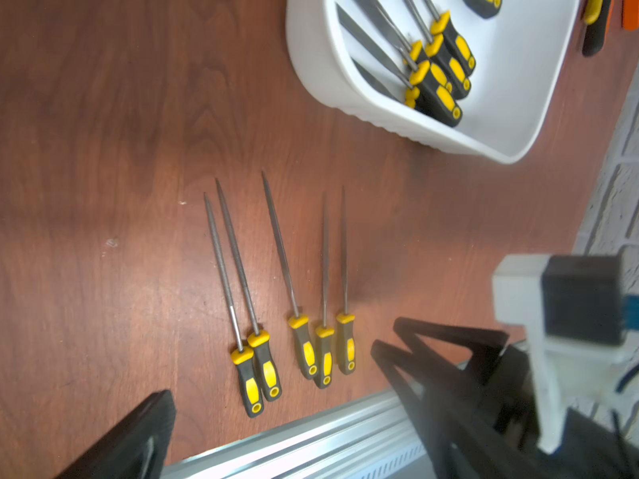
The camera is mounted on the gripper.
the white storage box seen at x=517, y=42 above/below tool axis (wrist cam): 134 mm up.
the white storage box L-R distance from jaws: 205 mm right.
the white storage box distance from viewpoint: 253 mm.
